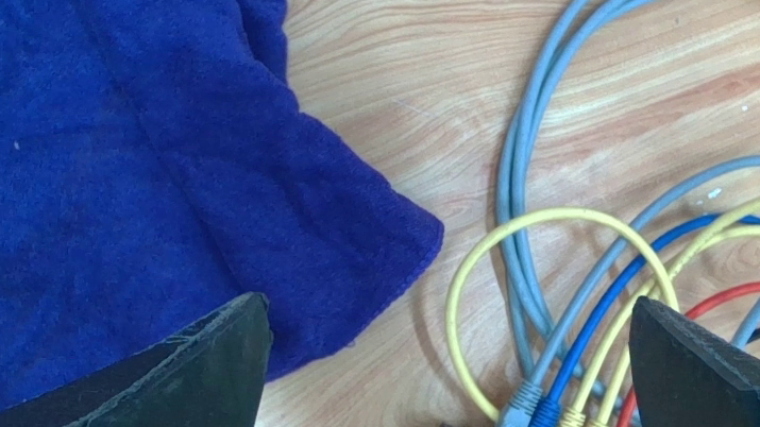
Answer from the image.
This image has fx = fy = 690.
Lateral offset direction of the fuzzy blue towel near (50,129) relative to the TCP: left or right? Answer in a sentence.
Measured against the claw, the fuzzy blue towel near (50,129) lies left.
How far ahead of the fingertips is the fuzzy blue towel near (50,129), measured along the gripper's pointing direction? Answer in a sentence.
Moving straight along its axis, the tool tip reaches the level of the fuzzy blue towel near (50,129) after 149 mm.
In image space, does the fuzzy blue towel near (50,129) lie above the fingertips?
Yes.
